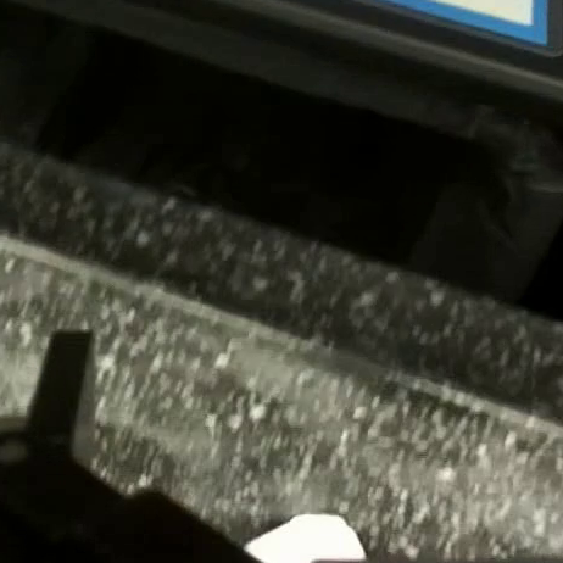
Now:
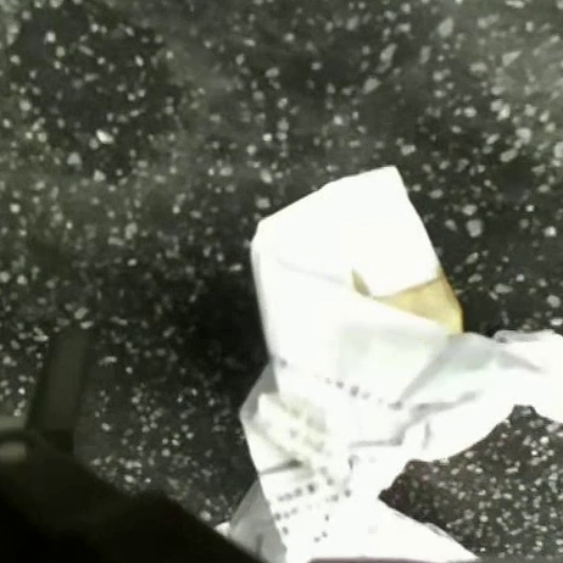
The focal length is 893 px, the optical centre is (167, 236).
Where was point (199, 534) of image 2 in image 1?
on the gripper
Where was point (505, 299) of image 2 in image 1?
out of view
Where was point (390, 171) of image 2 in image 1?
[327, 512]
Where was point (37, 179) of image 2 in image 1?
hidden
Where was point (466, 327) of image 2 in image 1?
out of view
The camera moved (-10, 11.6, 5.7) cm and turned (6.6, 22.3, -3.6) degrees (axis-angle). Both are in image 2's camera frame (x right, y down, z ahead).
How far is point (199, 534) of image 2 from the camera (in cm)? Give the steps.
Match in image 1: it moves with the camera, so can't triangulate
Depth by eye ≈ 9.1 cm
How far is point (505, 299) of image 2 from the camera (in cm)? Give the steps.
Match in image 1: out of view, so can't triangulate
Depth by eye ≈ 19.0 cm
